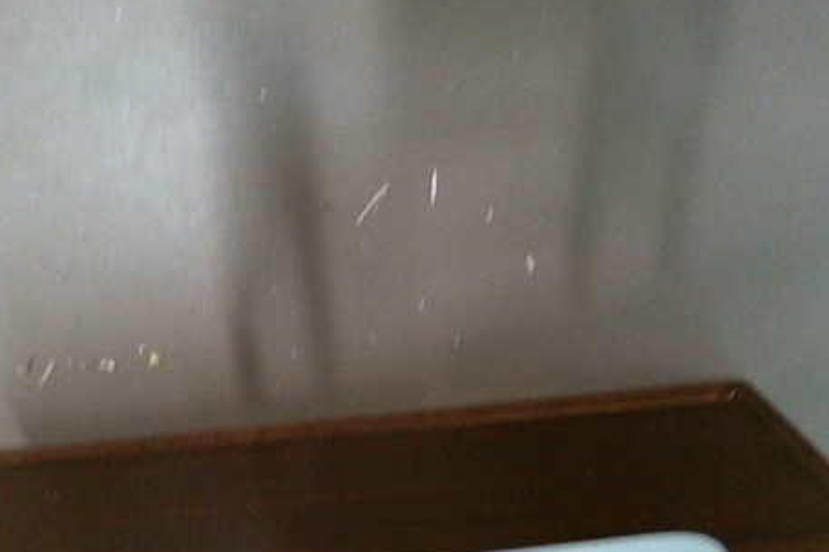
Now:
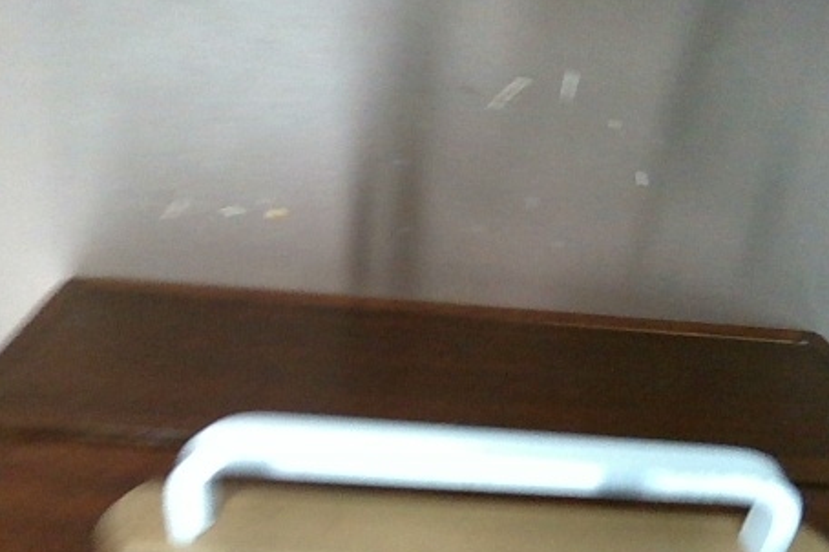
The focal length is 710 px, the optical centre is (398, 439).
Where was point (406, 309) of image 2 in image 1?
[310, 433]
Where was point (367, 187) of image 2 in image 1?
[246, 317]
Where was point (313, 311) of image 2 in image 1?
[211, 453]
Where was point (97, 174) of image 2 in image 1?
out of view
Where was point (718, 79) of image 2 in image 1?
[583, 156]
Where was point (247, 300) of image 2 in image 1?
[140, 452]
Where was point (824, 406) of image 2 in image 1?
[759, 470]
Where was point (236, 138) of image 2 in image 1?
[97, 291]
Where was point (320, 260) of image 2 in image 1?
[212, 397]
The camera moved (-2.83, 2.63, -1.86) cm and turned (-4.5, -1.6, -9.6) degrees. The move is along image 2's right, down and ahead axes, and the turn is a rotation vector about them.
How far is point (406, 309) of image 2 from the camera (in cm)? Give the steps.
In image 1: (310, 433)
Lens distortion: small
Corrected for the turn = (310, 433) rotated by (4.5, 1.6, 9.6) degrees = (337, 364)
Disparity in x = 337 − 406 = -69 px
Pixels from centre = 337 − 398 = -61 px
Depth = (focal length × move right − pixels from centre × move ahead) / disparity = (710 × (-2.83) − (-61) × (-1.86)) / (-69) = (-2009.3 − 113.46) / (-69) = -2122.76 / (-69) = 30.8 cm
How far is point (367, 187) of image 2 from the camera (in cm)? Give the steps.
In image 1: (246, 317)
Lens distortion: small
Corrected for the turn = (246, 317) rotated by (4.5, 1.6, 9.6) degrees = (291, 237)
Disparity in x = 291 − 367 = -76 px
Pixels from centre = 291 − 398 = -107 px
Depth = (focal length × move right − pixels from centre × move ahead) / disparity = (710 × (-2.83) − (-107) × (-1.86)) / (-76) = (-2009.3 − 199.02) / (-76) = -2208.32 / (-76) = 29.1 cm
